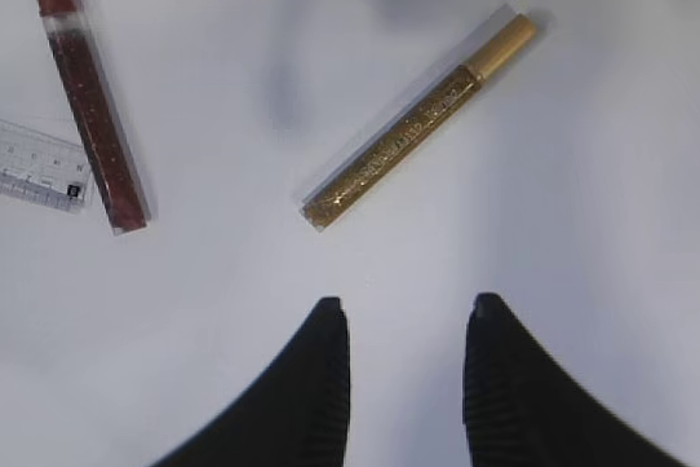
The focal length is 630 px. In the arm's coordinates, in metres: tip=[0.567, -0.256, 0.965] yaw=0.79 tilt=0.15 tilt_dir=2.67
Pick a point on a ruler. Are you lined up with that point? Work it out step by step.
Ruler: at (43, 170)
Going straight down, the gripper lands at: (413, 135)
Error right in the image: about -0.169 m
Error up in the image: about -0.020 m
Image right, in the arm's axes = (cos(yaw), sin(yaw)) = (cos(0.79), sin(0.79)) = (0.704, 0.710)
Image up, in the arm's axes = (-sin(yaw), cos(yaw)) = (-0.710, 0.704)
Move = error right * image right + error up * image up = -0.169 * (0.704, 0.710) + (-0.020) * (-0.710, 0.704) = (-0.105, -0.134) m
Target = tip + move = (0.567, -0.256) + (-0.105, -0.134) = (0.462, -0.390) m
Length of the move = sqrt((-0.105)^2 + (-0.134)^2) = 0.170 m
Lined up (within 0.02 m)? 0.170 >= 0.02, so no
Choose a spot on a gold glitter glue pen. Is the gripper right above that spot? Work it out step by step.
Gold glitter glue pen: at (460, 86)
Going straight down, the gripper lands at: (413, 135)
Error right in the image: about 0.020 m
Error up in the image: about 0.021 m
Image right, in the arm's axes = (cos(yaw), sin(yaw)) = (cos(0.79), sin(0.79)) = (0.704, 0.710)
Image up, in the arm's axes = (-sin(yaw), cos(yaw)) = (-0.710, 0.704)
Move = error right * image right + error up * image up = 0.020 * (0.704, 0.710) + 0.021 * (-0.710, 0.704) = (-0.001, 0.029) m
Target = tip + move = (0.567, -0.256) + (-0.001, 0.029) = (0.566, -0.227) m
Length of the move = sqrt((-0.001)^2 + 0.029^2) = 0.029 m
Lined up (within 0.02 m)? 0.029 >= 0.02, so no
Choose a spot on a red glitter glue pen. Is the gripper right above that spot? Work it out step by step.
Red glitter glue pen: at (63, 21)
Going straight down, the gripper lands at: (413, 135)
Error right in the image: about -0.150 m
Error up in the image: about 0.047 m
Image right, in the arm's axes = (cos(yaw), sin(yaw)) = (cos(0.79), sin(0.79)) = (0.704, 0.710)
Image up, in the arm's axes = (-sin(yaw), cos(yaw)) = (-0.710, 0.704)
Move = error right * image right + error up * image up = -0.150 * (0.704, 0.710) + 0.047 * (-0.710, 0.704) = (-0.139, -0.073) m
Target = tip + move = (0.567, -0.256) + (-0.139, -0.073) = (0.428, -0.329) m
Length of the move = sqrt((-0.139)^2 + (-0.073)^2) = 0.157 m
Lined up (within 0.02 m)? 0.157 >= 0.02, so no
